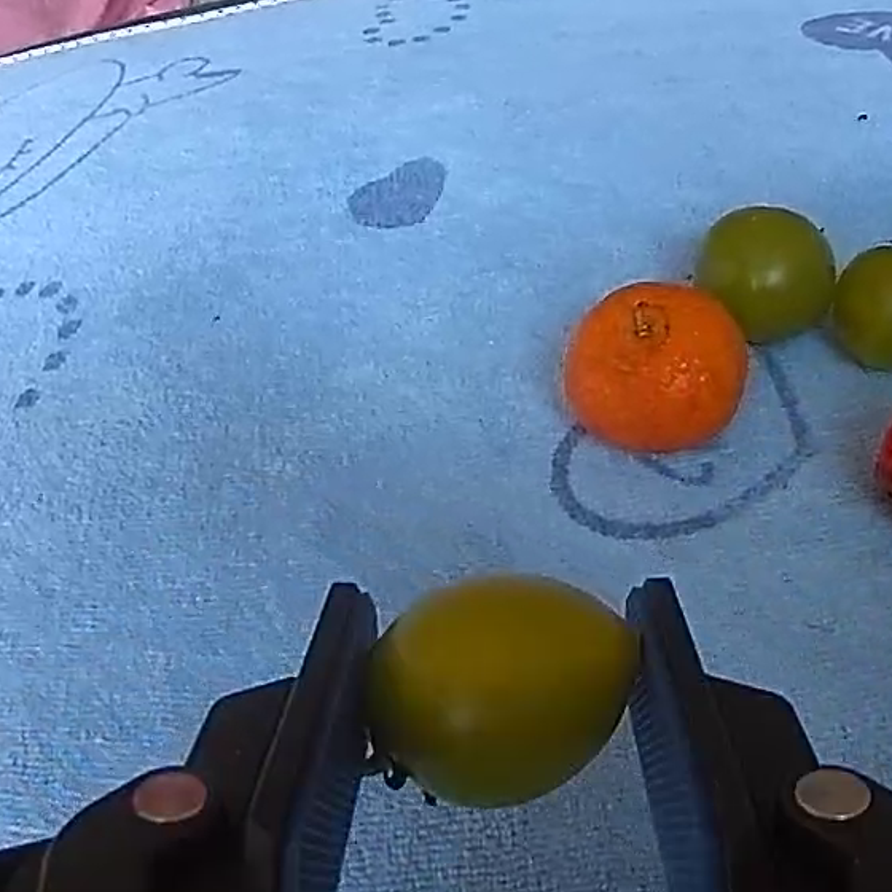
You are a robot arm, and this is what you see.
1. Wider than 5 cm? I mean the yellow-green tomato at <496, 685>.
No
